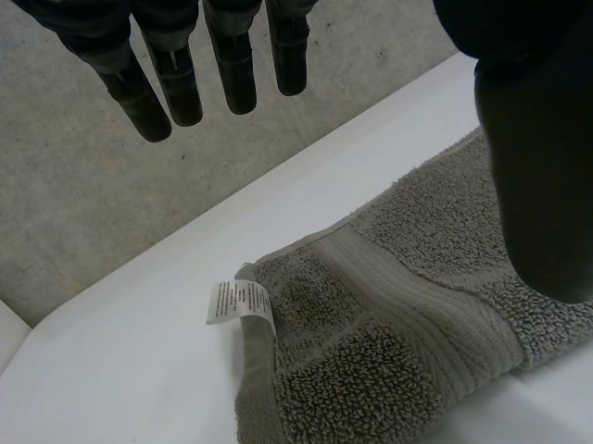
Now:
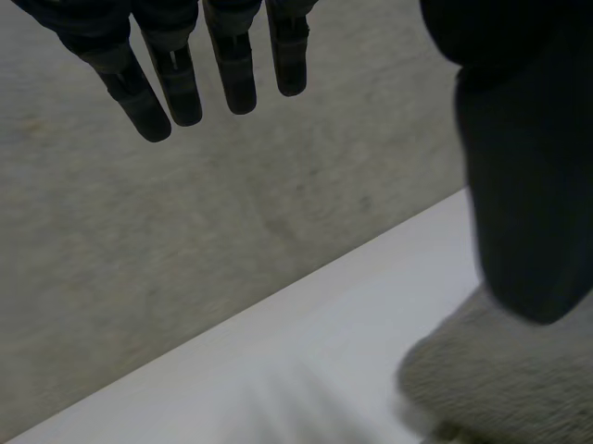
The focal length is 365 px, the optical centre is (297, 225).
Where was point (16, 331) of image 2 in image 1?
[66, 197]
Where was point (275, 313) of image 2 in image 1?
[304, 163]
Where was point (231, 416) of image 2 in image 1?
[287, 226]
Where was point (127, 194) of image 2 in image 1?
[144, 56]
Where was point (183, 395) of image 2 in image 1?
[235, 228]
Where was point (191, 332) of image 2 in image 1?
[224, 192]
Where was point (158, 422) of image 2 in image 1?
[219, 246]
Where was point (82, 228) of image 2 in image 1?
[107, 94]
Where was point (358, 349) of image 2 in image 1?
[395, 163]
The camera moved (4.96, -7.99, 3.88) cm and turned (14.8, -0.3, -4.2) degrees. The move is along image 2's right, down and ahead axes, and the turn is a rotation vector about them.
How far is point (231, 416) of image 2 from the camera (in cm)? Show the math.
In image 1: (287, 226)
Lens distortion: small
Corrected for the turn = (287, 226) rotated by (-14.8, 0.3, 4.2) degrees = (285, 322)
Parallax in y = 322 - 416 = -94 px
Pixels from centre = 322 - 225 = 97 px
Depth = (focal length × move down - pixels from centre × move ahead) / parallax = (365 × (-7.99) - 97 × 3.88) / (-94) = (-2916.35 - 376.36) / (-94) = -3292.71 / (-94) = 35.0 cm
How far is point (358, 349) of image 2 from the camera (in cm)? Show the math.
In image 1: (395, 163)
Lens distortion: small
Corrected for the turn = (395, 163) rotated by (-14.8, 0.3, 4.2) degrees = (397, 265)
Parallax in y = 265 - 349 = -84 px
Pixels from centre = 265 - 225 = 40 px
Depth = (focal length × move down - pixels from centre × move ahead) / parallax = (365 × (-7.99) - 40 × 3.88) / (-84) = (-2916.35 - 155.2) / (-84) = -3071.55 / (-84) = 36.6 cm
